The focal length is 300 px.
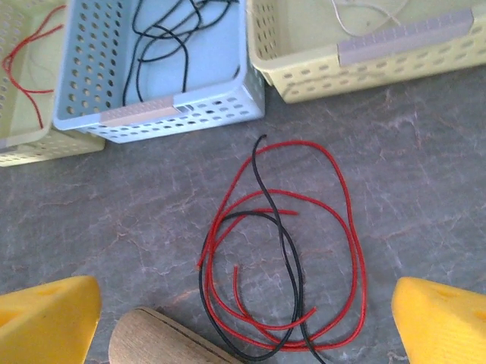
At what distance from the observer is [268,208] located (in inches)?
11.01

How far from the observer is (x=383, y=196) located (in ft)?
0.823

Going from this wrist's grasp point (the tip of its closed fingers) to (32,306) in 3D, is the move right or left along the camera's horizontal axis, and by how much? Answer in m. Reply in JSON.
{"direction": "left", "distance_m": 0.051}

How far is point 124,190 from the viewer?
34.9cm

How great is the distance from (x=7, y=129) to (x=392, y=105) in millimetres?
521

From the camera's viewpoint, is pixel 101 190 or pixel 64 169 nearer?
pixel 101 190

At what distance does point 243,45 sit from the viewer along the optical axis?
0.764ft

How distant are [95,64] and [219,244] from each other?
0.257m

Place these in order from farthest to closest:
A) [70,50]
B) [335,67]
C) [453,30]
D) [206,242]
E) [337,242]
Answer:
[70,50]
[206,242]
[337,242]
[335,67]
[453,30]

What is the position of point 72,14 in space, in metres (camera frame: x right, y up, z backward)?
(-0.193, 0.183, -0.327)

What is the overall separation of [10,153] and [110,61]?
17.3 centimetres

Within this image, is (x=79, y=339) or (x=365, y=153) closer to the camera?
(x=79, y=339)

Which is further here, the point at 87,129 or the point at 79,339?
the point at 87,129

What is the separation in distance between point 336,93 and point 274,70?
0.089 meters

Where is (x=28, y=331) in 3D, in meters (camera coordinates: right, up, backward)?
(-0.048, -0.033, -0.065)

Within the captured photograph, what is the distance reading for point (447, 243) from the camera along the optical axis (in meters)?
0.227

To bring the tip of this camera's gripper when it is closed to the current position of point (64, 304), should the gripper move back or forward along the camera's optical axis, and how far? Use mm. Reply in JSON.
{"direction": "back", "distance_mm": 17}

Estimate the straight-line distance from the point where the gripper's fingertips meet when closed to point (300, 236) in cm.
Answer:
18.1

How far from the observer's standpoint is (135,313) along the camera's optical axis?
0.279 meters

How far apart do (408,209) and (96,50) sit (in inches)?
14.80

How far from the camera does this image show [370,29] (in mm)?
285

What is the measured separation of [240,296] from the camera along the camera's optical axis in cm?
27.3

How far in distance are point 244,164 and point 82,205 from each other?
21.7 cm

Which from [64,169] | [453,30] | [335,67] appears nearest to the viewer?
[453,30]

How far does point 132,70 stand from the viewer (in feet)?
1.266

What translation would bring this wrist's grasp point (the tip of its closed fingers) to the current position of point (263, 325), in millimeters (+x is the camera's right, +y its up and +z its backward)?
(15, -90, -161)

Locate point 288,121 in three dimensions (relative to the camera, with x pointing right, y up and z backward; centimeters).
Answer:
(4.2, 5.8, -29.7)
